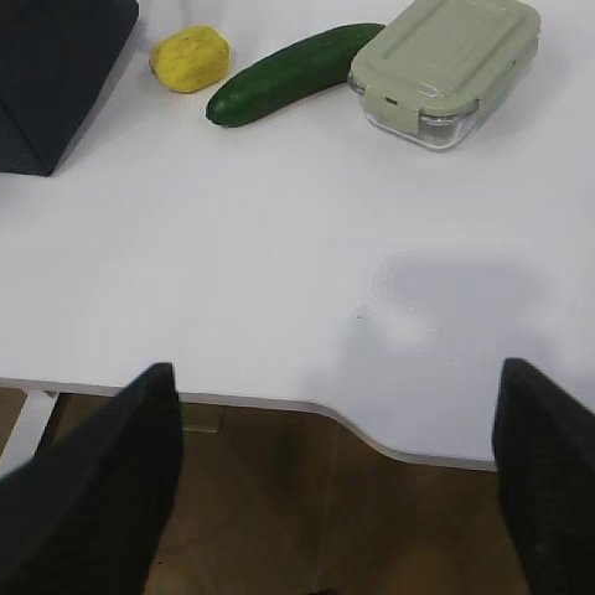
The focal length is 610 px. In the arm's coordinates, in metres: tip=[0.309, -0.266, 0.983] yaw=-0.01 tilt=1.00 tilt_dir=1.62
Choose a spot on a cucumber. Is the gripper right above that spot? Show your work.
Cucumber: at (294, 73)
Going straight down, the gripper lands at: (372, 562)
Offset right in the image ≈ -0.045 m
Offset up in the image ≈ 0.356 m
Image right, in the arm's axes = (cos(yaw), sin(yaw)) = (cos(-0.01), sin(-0.01)) = (1.000, -0.010)
Image up, in the arm's axes = (-sin(yaw), cos(yaw)) = (0.010, 1.000)
Move = offset right × image right + offset up × image up = -0.045 × (1.000, -0.010) + 0.356 × (0.010, 1.000) = (-0.041, 0.356) m
Target = tip + move = (0.309, -0.266) + (-0.041, 0.356) = (0.268, 0.090) m
Length of the move = √((-0.041)² + 0.356²) = 0.358 m
Lined up (within 0.02 m)? 0.358 ≥ 0.02, so no
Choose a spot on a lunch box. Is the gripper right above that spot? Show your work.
Lunch box: at (445, 68)
Going straight down, the gripper lands at: (372, 562)
Offset right in the image ≈ 0.069 m
Offset up in the image ≈ 0.311 m
Image right, in the arm's axes = (cos(yaw), sin(yaw)) = (cos(-0.01), sin(-0.01)) = (1.000, -0.010)
Image up, in the arm's axes = (-sin(yaw), cos(yaw)) = (0.010, 1.000)
Move = offset right × image right + offset up × image up = 0.069 × (1.000, -0.010) + 0.311 × (0.010, 1.000) = (0.072, 0.310) m
Target = tip + move = (0.309, -0.266) + (0.072, 0.310) = (0.381, 0.044) m
Length of the move = √(0.072² + 0.310²) = 0.318 m
Lined up (within 0.02 m)? 0.318 ≥ 0.02, so no
